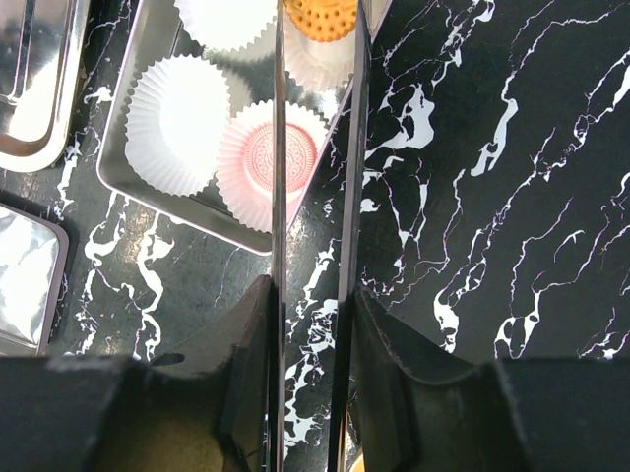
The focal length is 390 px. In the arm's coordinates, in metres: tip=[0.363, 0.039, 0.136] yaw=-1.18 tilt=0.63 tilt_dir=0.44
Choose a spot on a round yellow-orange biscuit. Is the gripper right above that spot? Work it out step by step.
Round yellow-orange biscuit: at (325, 20)
Spot straight below the gripper: (323, 225)
Error right in the picture ≈ 0.003 m
Error up in the picture ≈ 0.115 m
Picture right, in the arm's axes = (cos(yaw), sin(yaw)) = (cos(-1.18), sin(-1.18)) = (0.381, -0.925)
Picture up, in the arm's axes = (-sin(yaw), cos(yaw)) = (0.925, 0.381)
Move = error right × picture right + error up × picture up = 0.003 × (0.381, -0.925) + 0.115 × (0.925, 0.381) = (0.108, 0.041) m
Target = tip + move = (0.363, 0.039) + (0.108, 0.041) = (0.471, 0.080) m
Length of the move = √(0.108² + 0.041²) = 0.116 m
Lined up (within 0.02 m)? 0.116 ≥ 0.02, so no
